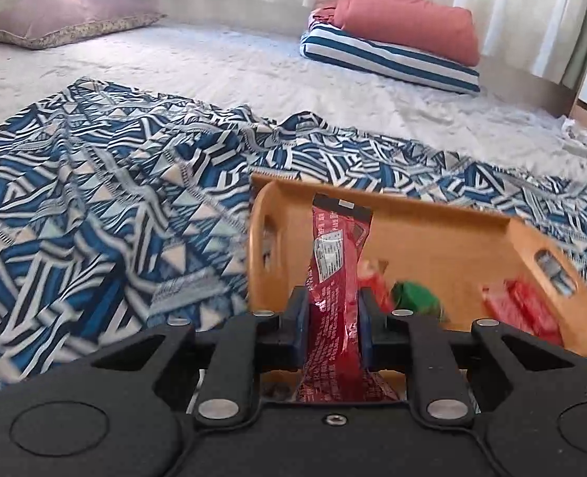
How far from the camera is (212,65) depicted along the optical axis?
0.91 meters

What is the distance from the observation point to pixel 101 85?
65.3cm

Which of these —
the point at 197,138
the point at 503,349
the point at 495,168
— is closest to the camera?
the point at 503,349

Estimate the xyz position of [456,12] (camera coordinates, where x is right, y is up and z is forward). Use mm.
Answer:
(600, 844, 1193)

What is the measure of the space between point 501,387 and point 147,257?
30.9 cm

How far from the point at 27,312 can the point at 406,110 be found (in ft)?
2.91

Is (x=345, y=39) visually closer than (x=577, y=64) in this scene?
Yes

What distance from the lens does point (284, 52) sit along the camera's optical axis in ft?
3.92

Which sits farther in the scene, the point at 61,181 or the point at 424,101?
the point at 424,101

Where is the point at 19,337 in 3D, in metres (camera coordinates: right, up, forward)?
(-0.205, -0.078, 0.231)

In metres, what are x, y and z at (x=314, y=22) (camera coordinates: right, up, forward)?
(0.060, 0.758, 1.230)

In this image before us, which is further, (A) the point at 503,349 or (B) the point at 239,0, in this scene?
(B) the point at 239,0

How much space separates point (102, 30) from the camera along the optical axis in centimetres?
107.9

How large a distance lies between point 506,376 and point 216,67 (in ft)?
3.21

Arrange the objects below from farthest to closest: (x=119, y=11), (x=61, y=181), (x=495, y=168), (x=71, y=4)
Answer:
(x=119, y=11), (x=71, y=4), (x=495, y=168), (x=61, y=181)

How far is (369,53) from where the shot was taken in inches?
45.50

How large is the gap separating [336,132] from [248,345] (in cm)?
60.9

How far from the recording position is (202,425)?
0.06 meters

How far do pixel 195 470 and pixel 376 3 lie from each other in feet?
4.67

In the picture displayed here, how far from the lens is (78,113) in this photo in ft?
1.79

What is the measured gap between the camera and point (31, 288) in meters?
0.27

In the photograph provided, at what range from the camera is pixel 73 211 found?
1.082 ft

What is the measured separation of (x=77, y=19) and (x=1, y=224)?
3.511 ft
